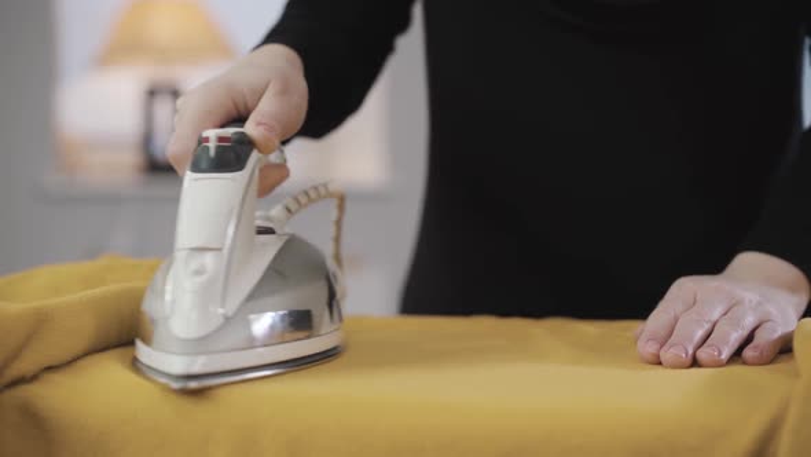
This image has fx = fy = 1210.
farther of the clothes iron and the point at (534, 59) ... the point at (534, 59)
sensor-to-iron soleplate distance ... 74.1 cm
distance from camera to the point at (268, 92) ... 89.0 cm
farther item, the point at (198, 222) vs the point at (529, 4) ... the point at (529, 4)
